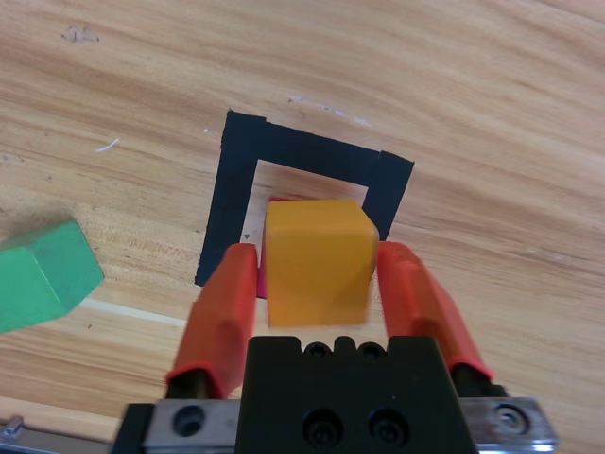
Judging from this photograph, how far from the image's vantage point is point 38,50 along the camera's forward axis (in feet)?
0.591

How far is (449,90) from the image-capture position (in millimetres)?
188

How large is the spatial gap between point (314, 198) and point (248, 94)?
6.4cm

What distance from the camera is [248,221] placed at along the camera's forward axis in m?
0.211

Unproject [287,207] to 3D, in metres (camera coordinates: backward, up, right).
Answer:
(-0.151, 0.011, -0.006)

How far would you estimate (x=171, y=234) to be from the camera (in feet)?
0.699

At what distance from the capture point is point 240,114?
0.192 meters

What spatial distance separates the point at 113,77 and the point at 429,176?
0.173m

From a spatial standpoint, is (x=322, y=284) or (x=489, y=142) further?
(x=489, y=142)

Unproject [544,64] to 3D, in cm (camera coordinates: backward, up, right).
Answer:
(-18.5, 8.6, 12.2)

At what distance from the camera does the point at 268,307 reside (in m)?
0.136

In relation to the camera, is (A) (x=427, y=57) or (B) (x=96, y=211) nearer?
(A) (x=427, y=57)

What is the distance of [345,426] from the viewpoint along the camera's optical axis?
0.066m

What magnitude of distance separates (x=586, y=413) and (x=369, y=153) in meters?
0.248

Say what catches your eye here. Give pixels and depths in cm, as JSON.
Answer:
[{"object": "yellow cube", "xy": [317, 260], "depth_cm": 13.0}]

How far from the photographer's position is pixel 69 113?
0.624 feet

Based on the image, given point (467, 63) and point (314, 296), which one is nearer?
point (314, 296)

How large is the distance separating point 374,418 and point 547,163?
0.638 ft
